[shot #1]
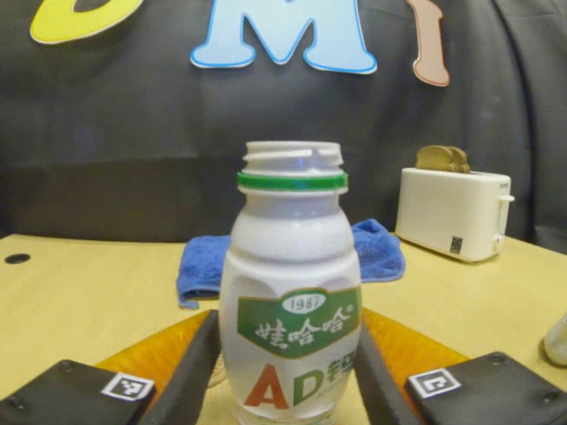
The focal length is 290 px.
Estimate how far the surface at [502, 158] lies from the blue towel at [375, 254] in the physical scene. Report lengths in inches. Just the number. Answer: 26.1
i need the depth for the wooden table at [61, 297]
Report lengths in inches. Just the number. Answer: 11.5
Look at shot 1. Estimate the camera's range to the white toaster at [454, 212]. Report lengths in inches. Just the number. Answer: 17.6
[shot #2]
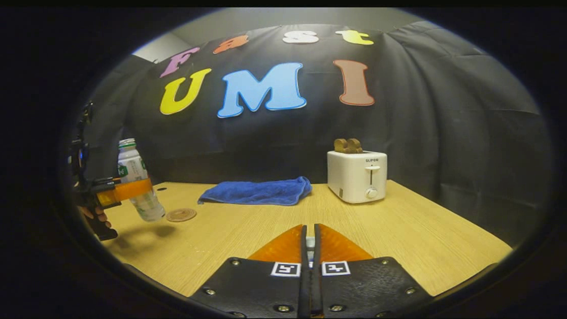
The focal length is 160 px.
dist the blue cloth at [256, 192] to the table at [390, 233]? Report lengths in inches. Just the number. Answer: 15.8
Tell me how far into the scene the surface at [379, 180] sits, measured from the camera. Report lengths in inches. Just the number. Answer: 14.3
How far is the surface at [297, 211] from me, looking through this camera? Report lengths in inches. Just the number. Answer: 15.0
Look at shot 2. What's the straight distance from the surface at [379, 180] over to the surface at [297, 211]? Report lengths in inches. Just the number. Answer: 9.8
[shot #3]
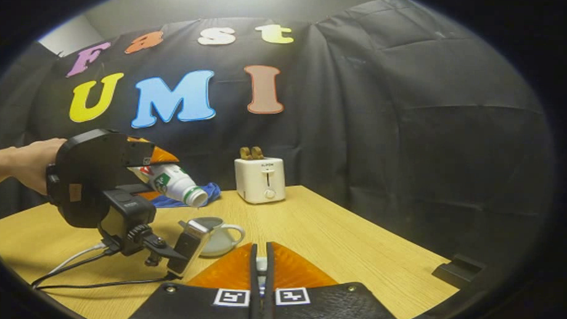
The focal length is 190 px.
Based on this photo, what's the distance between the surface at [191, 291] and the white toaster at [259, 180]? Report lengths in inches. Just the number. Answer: 20.4
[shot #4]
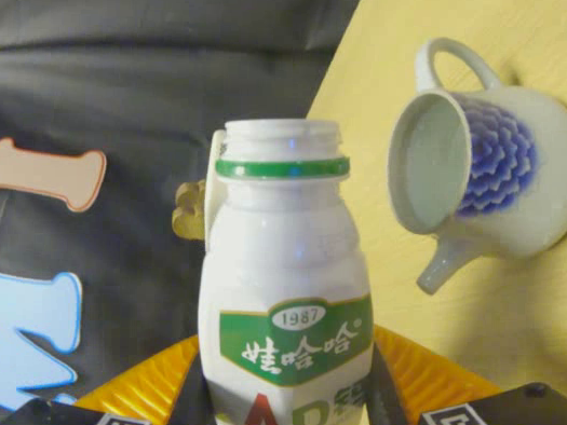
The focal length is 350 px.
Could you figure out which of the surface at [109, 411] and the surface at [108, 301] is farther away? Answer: surface at [108, 301]
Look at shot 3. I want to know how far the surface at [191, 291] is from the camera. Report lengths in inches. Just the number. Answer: 2.0
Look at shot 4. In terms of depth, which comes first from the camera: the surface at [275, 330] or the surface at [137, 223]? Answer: surface at [275, 330]
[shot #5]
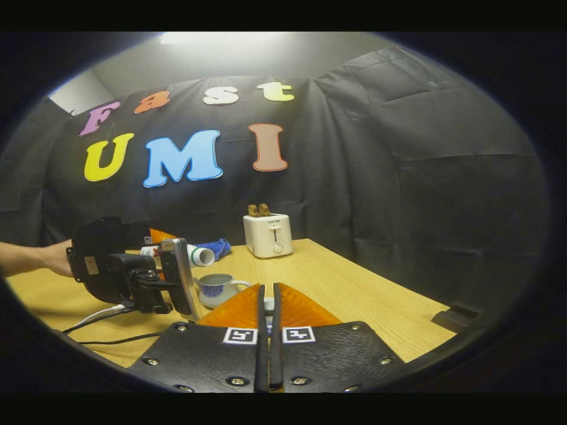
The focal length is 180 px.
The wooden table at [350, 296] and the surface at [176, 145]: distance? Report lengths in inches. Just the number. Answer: 35.5
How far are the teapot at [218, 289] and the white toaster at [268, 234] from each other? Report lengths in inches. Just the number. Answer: 12.8
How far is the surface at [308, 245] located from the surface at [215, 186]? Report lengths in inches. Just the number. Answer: 19.1
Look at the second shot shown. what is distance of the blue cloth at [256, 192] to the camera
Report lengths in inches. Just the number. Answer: 18.7
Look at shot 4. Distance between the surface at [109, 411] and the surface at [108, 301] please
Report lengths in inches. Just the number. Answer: 20.4
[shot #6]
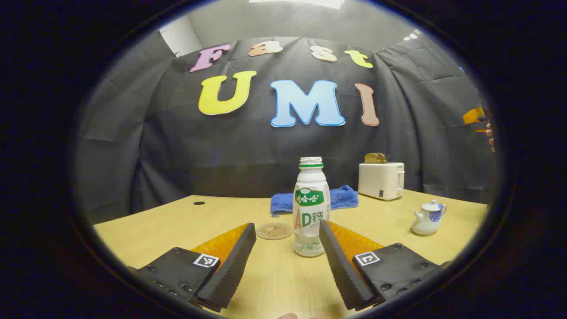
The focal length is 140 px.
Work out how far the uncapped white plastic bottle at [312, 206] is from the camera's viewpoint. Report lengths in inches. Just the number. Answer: 8.1
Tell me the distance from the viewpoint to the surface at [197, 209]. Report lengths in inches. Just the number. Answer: 19.0
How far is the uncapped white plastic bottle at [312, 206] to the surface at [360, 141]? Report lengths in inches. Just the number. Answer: 25.8
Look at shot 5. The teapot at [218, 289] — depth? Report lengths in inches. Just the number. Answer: 10.2
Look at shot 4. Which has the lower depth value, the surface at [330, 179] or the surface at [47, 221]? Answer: surface at [330, 179]
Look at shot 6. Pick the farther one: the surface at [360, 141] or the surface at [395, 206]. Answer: surface at [360, 141]
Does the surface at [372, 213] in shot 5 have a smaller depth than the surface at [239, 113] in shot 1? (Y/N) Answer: N
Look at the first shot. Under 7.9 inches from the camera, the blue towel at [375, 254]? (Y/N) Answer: N
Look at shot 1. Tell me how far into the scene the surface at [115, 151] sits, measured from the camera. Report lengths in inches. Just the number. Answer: 18.1
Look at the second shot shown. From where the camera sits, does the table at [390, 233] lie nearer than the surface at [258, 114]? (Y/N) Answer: Y
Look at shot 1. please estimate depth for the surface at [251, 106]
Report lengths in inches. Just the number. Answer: 19.4
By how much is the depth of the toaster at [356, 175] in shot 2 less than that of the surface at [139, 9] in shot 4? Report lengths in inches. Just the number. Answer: 9.6
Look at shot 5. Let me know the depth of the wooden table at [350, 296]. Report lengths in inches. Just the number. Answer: 11.8
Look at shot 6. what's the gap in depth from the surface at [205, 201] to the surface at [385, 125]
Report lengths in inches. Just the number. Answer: 5.4
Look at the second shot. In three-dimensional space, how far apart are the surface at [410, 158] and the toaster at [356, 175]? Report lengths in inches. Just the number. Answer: 14.0
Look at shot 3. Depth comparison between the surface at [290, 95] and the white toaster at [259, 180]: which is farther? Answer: surface at [290, 95]
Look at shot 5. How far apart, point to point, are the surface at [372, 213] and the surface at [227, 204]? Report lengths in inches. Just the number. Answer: 23.9
